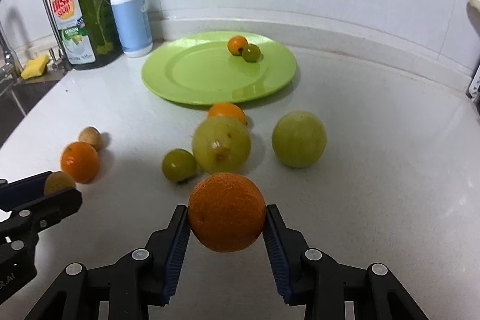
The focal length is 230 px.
Operator: Checking: how far is the green fruit at pixel (298, 135) from my camera right now?
Robot: Around 18.1 centimeters
Operator: In three-dimensional space, how far apart are the orange at pixel (225, 206) and the green plate at pixel (194, 69)?
Robot: Around 26.6 centimeters
Operator: How far should the jaws open to grab the orange at pixel (225, 206)?
Robot: Around 3.6 centimeters
Operator: i need the depth for the orange at pixel (225, 206)
Robot: Around 9.9 centimeters
Operator: Depth estimate for the green plate at pixel (194, 69), please.
Robot: Around 32.1 centimeters
